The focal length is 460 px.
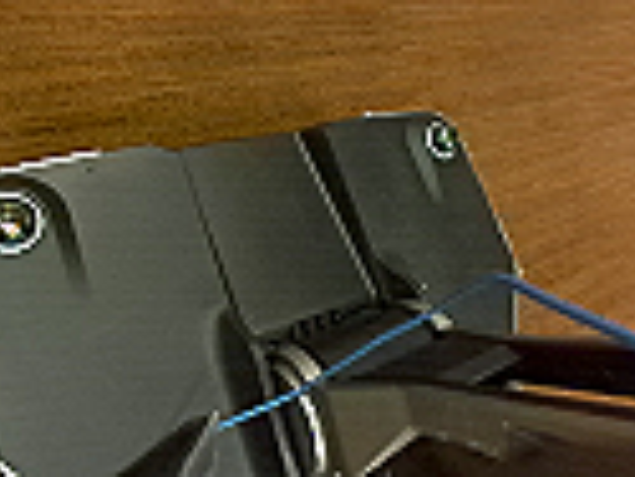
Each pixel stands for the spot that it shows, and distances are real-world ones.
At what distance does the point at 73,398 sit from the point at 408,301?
0.338m

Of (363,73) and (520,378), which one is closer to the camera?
(520,378)

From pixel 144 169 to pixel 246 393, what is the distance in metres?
0.250

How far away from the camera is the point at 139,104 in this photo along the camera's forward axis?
28.72 inches

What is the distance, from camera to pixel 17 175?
408 mm

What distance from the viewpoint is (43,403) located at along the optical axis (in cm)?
38.0

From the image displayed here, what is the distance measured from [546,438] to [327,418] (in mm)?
197

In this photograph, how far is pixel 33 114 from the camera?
0.689m

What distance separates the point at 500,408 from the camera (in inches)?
10.10

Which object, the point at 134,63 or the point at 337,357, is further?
the point at 134,63

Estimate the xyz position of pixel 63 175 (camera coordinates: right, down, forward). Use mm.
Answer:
(-246, -62, 430)

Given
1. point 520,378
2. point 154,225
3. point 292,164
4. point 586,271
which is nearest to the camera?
point 520,378

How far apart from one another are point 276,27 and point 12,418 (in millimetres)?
798

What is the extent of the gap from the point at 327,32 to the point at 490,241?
0.541 metres

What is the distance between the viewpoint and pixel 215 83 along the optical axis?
75.7cm

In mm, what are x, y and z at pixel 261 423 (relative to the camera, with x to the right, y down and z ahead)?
(-52, 172, 423)

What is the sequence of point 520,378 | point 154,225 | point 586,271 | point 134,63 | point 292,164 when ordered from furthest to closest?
point 586,271
point 134,63
point 292,164
point 154,225
point 520,378

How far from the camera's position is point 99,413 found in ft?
1.299

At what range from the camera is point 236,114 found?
0.662 metres

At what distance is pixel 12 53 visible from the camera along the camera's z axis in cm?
71.9

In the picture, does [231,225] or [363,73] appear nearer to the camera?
[231,225]

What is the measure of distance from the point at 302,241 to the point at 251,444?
0.238 meters

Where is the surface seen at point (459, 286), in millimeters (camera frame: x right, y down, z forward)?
(185, 63, 618)
